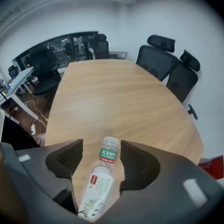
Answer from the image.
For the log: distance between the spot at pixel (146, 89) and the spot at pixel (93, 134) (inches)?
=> 18.2 inches
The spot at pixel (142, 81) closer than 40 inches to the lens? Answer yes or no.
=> yes
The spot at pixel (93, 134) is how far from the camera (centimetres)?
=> 23.6 centimetres
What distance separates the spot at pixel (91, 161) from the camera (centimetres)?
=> 18.5 centimetres
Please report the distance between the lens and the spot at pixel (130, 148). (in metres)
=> 0.072 metres
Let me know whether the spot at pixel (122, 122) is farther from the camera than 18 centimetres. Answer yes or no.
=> yes
